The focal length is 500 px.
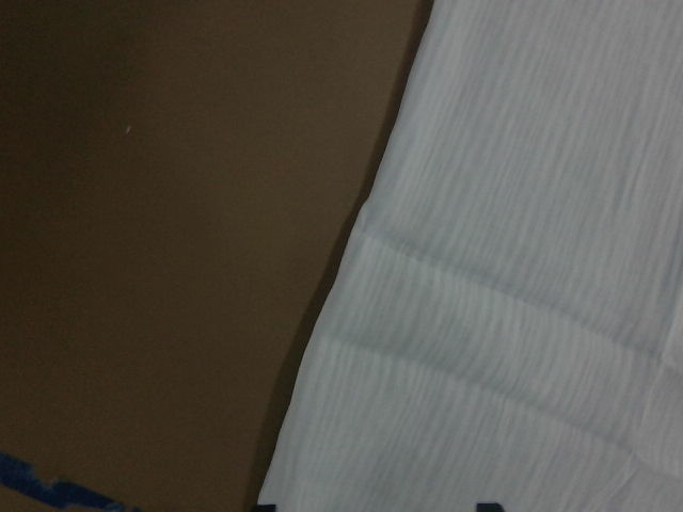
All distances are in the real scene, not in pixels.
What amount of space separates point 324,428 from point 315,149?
10.8 centimetres

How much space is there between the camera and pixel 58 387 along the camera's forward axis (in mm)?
174

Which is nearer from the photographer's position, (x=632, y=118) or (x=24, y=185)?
(x=24, y=185)

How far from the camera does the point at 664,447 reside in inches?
8.46

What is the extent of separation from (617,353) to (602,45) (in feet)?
0.455

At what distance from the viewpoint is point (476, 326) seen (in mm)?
202

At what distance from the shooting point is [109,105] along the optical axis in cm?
18.3

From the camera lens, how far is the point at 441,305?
20.1cm

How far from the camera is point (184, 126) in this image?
0.188 m

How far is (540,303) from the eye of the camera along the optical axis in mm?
211

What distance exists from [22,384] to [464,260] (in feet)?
0.560

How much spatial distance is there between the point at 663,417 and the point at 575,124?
0.134 meters

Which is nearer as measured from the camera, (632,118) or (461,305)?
(461,305)

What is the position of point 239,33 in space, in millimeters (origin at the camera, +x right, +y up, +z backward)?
(-40, 89, -195)

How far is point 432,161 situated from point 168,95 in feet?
0.351

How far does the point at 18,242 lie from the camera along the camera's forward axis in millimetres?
174

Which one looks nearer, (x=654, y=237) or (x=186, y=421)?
(x=186, y=421)

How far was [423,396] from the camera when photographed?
19.8cm

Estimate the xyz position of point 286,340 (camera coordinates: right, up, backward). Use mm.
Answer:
(-21, -31, -191)

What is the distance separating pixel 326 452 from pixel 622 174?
6.96 inches

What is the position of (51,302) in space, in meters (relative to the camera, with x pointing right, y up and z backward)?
(-0.103, -0.015, -0.175)
